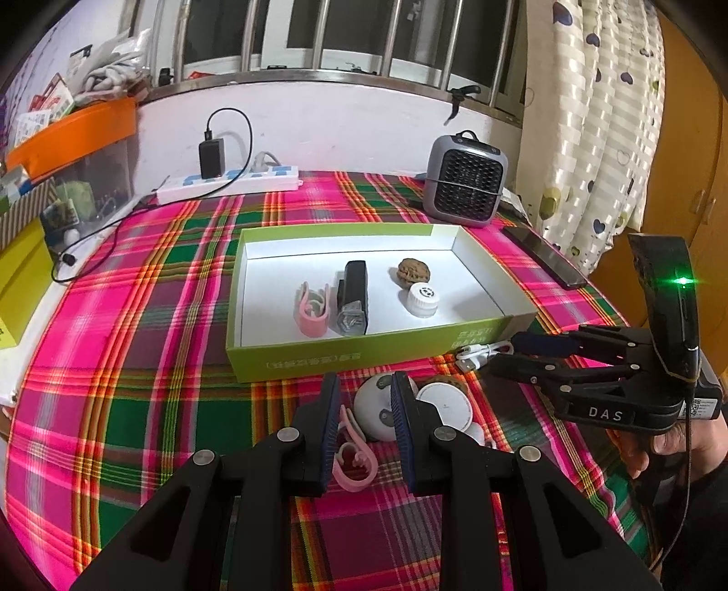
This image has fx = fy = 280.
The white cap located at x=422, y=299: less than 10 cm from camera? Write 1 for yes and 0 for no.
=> 0
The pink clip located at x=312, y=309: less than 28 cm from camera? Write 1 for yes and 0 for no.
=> 1
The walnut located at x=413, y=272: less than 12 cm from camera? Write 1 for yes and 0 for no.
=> 0
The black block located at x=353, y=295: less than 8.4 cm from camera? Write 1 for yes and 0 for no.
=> 0
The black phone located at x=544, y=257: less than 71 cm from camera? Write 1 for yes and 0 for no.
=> 1
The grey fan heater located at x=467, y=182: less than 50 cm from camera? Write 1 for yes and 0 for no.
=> 1
